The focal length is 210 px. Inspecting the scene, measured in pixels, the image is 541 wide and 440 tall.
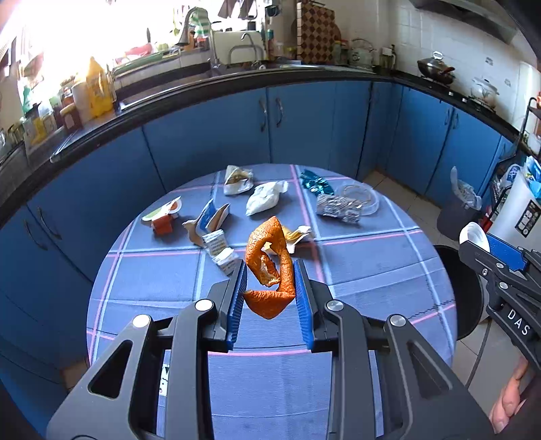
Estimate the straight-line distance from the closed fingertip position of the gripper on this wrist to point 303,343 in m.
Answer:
0.134

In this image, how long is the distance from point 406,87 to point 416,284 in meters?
1.374

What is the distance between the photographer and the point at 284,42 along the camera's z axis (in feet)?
3.011

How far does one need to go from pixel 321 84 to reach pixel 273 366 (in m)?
0.843

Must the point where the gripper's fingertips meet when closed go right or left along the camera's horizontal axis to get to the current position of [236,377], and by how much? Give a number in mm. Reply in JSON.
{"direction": "left", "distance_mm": 36}

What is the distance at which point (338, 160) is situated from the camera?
1.048 meters

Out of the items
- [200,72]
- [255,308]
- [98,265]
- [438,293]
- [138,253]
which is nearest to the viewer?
[255,308]

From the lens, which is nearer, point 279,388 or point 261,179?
point 279,388

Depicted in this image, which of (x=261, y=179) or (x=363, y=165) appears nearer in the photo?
(x=261, y=179)

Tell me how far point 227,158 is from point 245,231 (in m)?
0.348

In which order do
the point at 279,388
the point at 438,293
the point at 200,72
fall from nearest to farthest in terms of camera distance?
the point at 279,388, the point at 438,293, the point at 200,72

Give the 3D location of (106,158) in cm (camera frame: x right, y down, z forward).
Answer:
(-37.7, -13.5, 35.8)

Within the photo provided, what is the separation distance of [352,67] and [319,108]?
931 mm

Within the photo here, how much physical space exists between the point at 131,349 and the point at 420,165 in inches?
64.28

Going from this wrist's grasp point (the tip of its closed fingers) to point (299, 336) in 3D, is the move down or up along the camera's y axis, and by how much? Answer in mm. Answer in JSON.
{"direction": "down", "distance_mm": 101}

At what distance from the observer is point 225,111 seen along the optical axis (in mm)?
506

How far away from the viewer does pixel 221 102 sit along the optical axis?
1.587 ft

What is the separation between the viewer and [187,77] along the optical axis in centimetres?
77.7

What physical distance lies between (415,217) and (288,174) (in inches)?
46.35

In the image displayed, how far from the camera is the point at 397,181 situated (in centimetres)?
142.1

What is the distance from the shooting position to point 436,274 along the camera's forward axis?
0.240m

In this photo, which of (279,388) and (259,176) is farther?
(259,176)

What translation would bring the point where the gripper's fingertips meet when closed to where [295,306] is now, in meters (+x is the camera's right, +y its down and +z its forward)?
(0.031, 0.073, 0.105)

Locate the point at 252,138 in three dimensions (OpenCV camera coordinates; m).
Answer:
(-0.055, -0.247, 0.620)

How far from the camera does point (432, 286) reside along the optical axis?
0.228 metres

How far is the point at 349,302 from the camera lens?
0.764 feet

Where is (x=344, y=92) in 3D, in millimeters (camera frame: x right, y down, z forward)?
(336, -561, 776)
